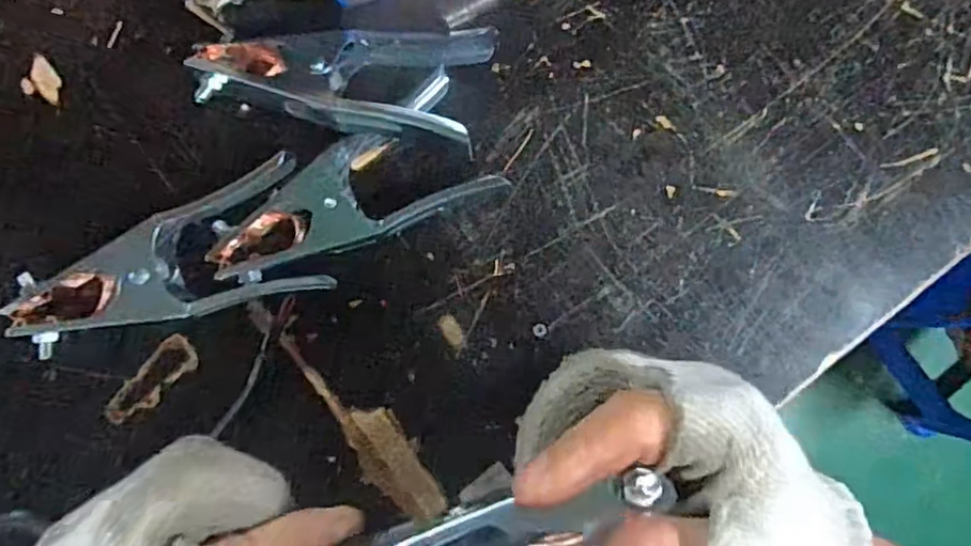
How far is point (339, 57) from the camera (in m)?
0.35
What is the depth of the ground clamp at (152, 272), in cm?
35.9
